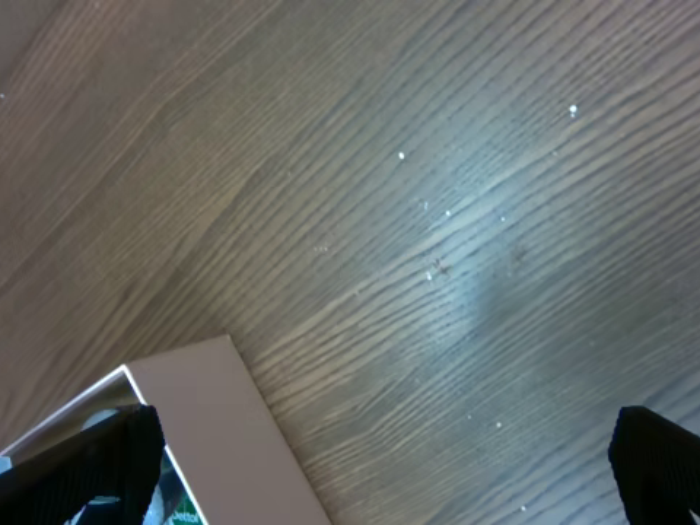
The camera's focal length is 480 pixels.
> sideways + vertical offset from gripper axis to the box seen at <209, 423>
The gripper should go 11.4 centimetres left and 15.7 centimetres down.
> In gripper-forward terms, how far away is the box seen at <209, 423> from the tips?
I'd say 16.6 centimetres.
